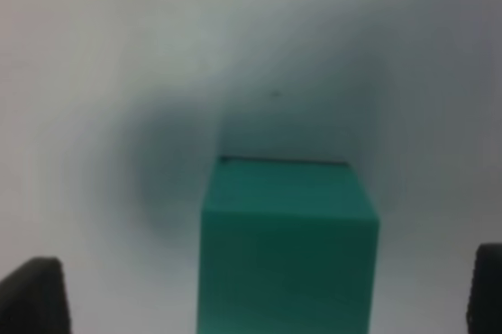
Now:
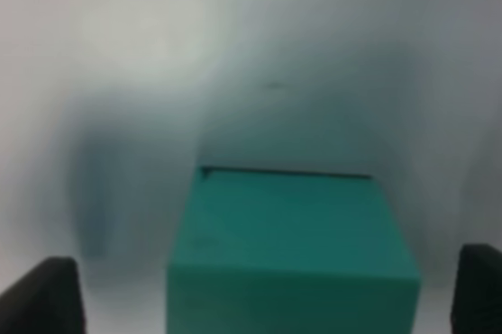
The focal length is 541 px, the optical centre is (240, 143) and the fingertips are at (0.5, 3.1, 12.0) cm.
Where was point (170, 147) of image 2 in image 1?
[198, 140]
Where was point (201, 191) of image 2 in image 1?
[221, 171]
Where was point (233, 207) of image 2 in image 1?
[244, 182]
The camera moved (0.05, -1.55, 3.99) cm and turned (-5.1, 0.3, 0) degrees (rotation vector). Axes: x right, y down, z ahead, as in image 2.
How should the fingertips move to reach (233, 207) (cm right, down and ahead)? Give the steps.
Same point in image 1: (244, 182)
Lens distortion: small
With the camera's turn undone = (244, 182) rotated by (5.1, -0.3, 0) degrees = (241, 134)
Disparity in y = 134 - 207 = -73 px
Pixels from centre = 134 - 143 = -9 px
Depth = (focal length * move down - pixels from centre * move ahead) / disparity = (541 * (-1.55) - (-9) * 3.99) / (-73) = (-838.55 - (-35.91)) / (-73) = -802.64 / (-73) = 11.0 cm
Right of the camera = (x - centre x) * depth / focal length = (233 - 240) * 11.0 / 541 = -0.1 cm
Down from the camera = (y - centre y) * depth / focal length = (207 - 143) * 11.0 / 541 = 1.3 cm
From the fingertips = (right, down, depth) - fingertips = (-0.1, 1.3, 11.0) - (0.5, 3.1, 12.0) = (-0.6, -1.8, -1.0) cm
Is that point where the fingertips would close? no
